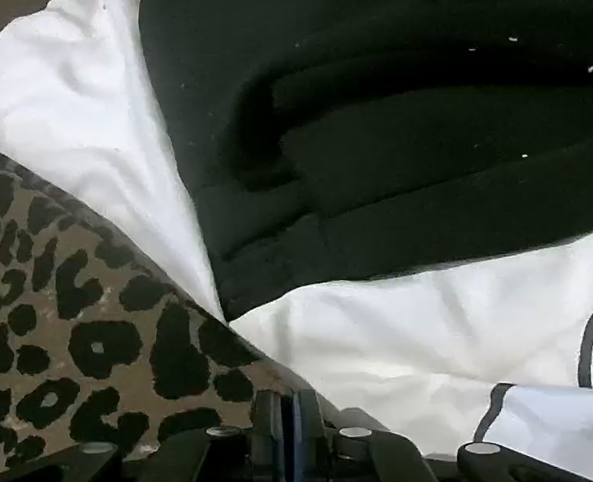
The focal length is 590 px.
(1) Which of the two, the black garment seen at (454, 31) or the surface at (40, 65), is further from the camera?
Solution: The surface at (40, 65)
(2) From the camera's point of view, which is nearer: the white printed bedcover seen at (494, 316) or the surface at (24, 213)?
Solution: The white printed bedcover seen at (494, 316)
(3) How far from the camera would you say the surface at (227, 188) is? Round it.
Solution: 21 cm
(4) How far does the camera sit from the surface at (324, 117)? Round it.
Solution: 19 cm
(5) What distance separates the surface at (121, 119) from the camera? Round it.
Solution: 27 cm
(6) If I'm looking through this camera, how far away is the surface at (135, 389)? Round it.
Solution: 19 cm
